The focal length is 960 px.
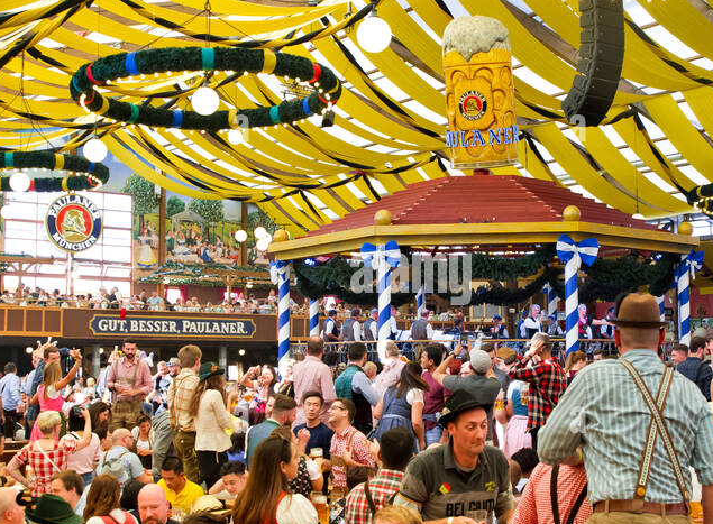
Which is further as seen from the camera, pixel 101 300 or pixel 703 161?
pixel 101 300

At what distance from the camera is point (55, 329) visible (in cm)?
2203

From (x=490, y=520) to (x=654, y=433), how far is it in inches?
40.0

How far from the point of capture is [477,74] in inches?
487

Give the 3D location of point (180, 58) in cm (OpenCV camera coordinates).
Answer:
(-160, -184, 899)

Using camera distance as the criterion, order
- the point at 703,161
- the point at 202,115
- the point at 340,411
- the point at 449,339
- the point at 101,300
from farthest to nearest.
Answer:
the point at 101,300 > the point at 703,161 > the point at 449,339 > the point at 202,115 > the point at 340,411

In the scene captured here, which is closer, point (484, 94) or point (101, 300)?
point (484, 94)

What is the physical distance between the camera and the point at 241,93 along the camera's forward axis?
1937 centimetres

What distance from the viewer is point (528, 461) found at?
4.70 m

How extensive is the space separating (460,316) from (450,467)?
1618 cm

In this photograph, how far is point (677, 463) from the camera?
269 centimetres

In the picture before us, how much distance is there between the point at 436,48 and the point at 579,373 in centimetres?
1364

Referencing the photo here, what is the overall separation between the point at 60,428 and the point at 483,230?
7.21 metres

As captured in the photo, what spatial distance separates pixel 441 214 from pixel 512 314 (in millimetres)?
6790

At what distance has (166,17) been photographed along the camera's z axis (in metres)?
12.3

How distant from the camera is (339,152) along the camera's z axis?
21335mm

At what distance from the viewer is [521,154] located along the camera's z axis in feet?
66.9

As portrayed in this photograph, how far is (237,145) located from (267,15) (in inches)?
354

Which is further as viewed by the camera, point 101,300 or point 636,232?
point 101,300

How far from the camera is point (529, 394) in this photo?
655 cm

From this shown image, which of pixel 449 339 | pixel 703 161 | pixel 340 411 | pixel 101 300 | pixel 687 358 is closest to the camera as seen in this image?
pixel 340 411

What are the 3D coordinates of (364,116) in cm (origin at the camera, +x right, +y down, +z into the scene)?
(17, -283, 1892)

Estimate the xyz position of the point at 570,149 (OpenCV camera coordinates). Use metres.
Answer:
(4.42, -2.30, 19.64)
